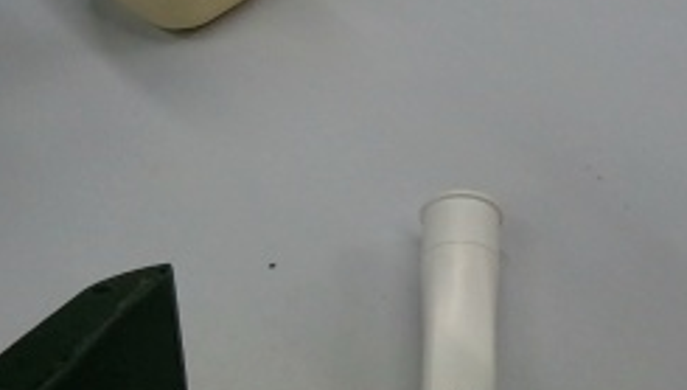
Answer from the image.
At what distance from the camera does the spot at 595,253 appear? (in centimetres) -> 19.6
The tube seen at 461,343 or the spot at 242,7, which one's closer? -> tube seen at 461,343
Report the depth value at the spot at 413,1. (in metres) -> 0.289
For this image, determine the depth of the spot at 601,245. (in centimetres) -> 19.7
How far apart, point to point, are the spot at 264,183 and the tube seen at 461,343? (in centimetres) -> 10.1
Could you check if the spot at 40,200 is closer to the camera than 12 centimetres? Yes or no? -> No.
